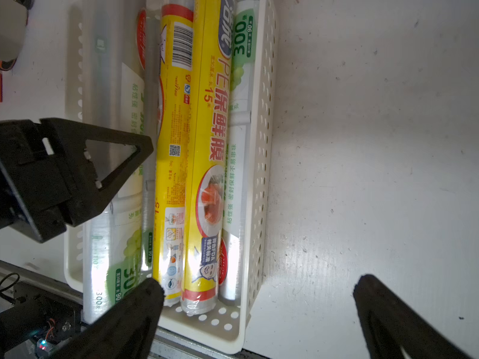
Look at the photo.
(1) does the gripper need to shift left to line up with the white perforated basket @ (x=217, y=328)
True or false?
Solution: true
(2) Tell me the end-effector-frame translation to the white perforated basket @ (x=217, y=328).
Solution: left 40 millimetres, down 130 millimetres, forward 56 millimetres
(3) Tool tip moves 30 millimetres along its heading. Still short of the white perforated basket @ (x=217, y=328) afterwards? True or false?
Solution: true
